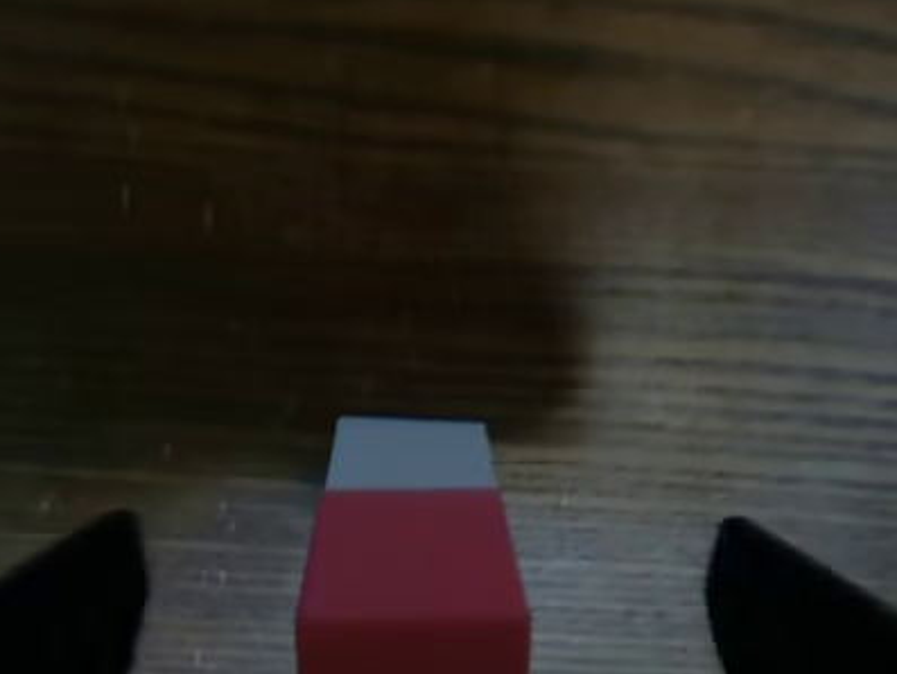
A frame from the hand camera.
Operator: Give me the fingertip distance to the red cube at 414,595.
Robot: 1.5cm.
